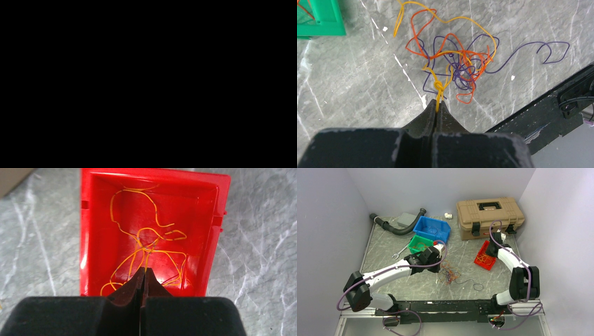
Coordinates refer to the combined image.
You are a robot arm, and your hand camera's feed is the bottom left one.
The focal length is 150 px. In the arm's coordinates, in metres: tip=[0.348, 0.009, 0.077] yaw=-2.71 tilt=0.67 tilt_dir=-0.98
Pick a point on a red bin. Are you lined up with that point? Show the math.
Red bin: at (154, 182)
Going straight down, the gripper lands at: (153, 254)
Error right in the image ~ 0.010 m
Error up in the image ~ 0.079 m
Image right, in the arm's axes = (cos(yaw), sin(yaw)) = (cos(-2.71), sin(-2.71)) = (-0.908, -0.418)
Image up, in the arm's axes = (-sin(yaw), cos(yaw)) = (0.418, -0.908)
Move = error right * image right + error up * image up = 0.010 * (-0.908, -0.418) + 0.079 * (0.418, -0.908) = (0.024, -0.076) m
Goal = tip + move = (0.348, 0.009) + (0.024, -0.076) = (0.372, -0.067) m
Length of the move = sqrt(0.024**2 + (-0.076)**2) = 0.080 m
Lined up (within 0.02 m)? 0.080 >= 0.02, so no
